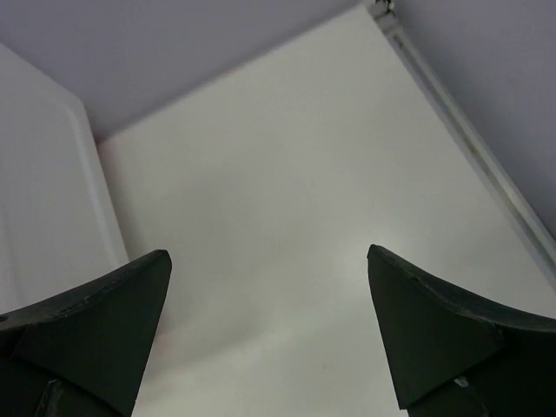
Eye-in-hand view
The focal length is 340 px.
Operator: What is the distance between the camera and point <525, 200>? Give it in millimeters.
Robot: The camera is 432 mm from point <525, 200>.
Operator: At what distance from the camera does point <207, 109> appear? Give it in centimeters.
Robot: Roughly 55.1 cm.
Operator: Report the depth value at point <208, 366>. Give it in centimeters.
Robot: I'd estimate 45.6 cm.
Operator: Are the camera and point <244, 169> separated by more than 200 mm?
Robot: Yep
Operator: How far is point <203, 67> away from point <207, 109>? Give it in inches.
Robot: roughly 2.5 in
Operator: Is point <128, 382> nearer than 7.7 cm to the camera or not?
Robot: Nope
